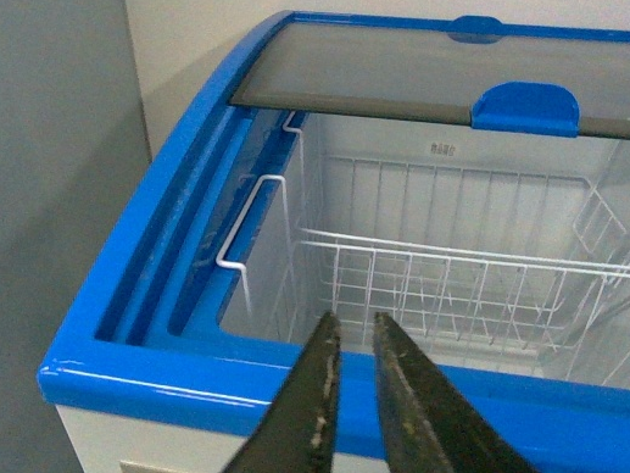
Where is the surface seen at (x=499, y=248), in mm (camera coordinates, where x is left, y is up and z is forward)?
(-294, -18, 779)

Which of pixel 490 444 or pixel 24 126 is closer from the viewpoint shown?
pixel 490 444

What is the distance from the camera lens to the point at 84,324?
0.246 m

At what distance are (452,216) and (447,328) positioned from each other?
0.565 ft

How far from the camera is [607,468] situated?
20.3 cm

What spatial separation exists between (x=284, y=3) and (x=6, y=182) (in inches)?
16.91

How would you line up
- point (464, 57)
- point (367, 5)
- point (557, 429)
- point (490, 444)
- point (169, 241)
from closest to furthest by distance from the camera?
point (490, 444), point (557, 429), point (169, 241), point (464, 57), point (367, 5)

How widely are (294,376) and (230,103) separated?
0.367 m

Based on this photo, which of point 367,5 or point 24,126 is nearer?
point 24,126

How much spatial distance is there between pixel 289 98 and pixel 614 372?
0.468 metres

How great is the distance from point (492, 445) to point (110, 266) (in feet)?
0.812

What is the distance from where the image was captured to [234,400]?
22.0 centimetres

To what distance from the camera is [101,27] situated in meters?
0.663

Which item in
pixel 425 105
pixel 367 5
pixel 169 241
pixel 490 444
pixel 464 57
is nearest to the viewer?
pixel 490 444

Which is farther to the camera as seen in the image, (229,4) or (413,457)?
(229,4)

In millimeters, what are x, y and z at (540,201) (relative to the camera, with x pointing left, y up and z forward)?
(-335, 52, 721)

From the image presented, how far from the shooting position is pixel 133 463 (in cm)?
26.5

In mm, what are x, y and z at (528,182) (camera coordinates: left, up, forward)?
(-310, 79, 706)

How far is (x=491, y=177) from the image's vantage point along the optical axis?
2.337 ft

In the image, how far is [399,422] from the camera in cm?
8.1

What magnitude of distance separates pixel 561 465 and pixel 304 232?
0.389m

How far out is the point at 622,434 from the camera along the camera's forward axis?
0.211m

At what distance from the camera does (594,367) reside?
598 millimetres
